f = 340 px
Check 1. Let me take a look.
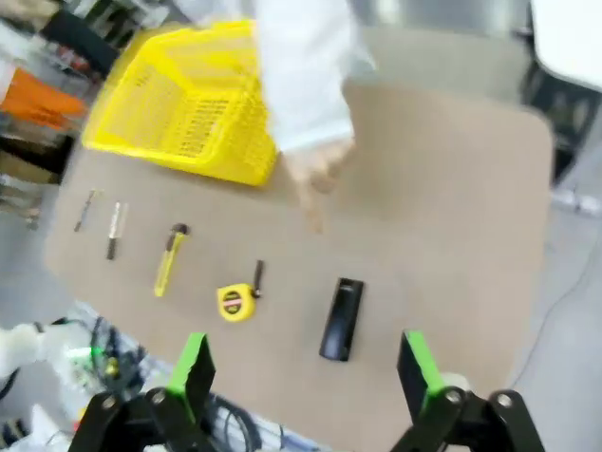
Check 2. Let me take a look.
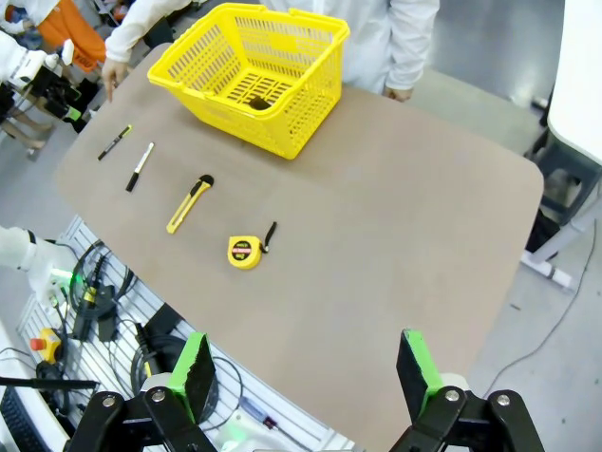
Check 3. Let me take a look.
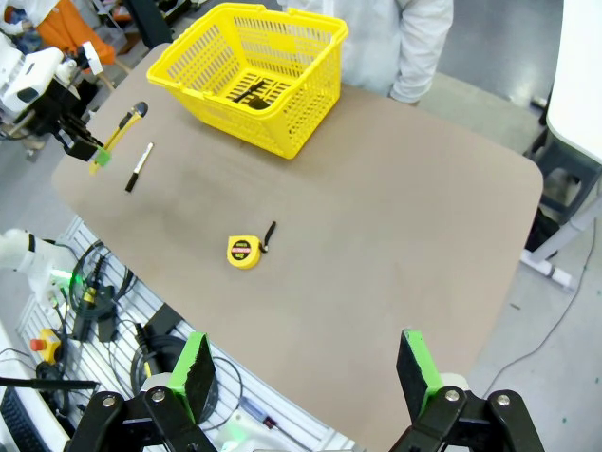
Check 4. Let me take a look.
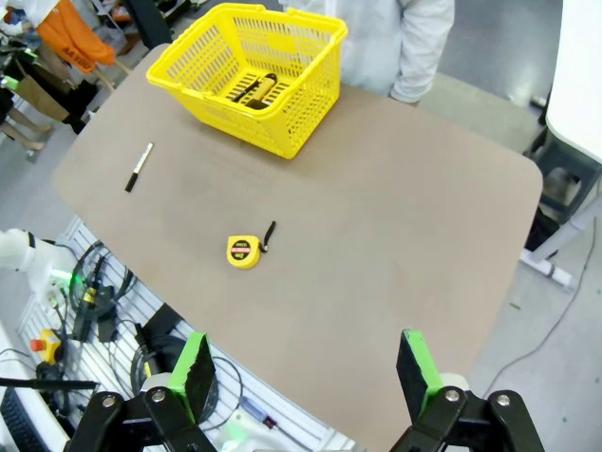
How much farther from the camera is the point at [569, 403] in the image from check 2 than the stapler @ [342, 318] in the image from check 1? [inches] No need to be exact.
23 inches.
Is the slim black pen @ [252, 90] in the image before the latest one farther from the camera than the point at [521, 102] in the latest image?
No.
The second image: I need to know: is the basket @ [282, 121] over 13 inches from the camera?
Yes.
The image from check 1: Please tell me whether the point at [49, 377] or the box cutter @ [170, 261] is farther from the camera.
The point at [49, 377].
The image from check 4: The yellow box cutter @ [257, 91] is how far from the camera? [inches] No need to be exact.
30 inches.
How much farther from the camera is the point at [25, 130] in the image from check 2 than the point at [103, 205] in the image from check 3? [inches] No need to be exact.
74 inches.
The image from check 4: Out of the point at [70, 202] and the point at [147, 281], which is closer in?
The point at [147, 281].
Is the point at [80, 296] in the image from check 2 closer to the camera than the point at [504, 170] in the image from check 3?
No.
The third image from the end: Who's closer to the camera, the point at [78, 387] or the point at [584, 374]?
The point at [78, 387].
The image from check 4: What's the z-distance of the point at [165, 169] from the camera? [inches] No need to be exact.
30 inches.
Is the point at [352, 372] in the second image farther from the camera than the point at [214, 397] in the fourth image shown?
No.
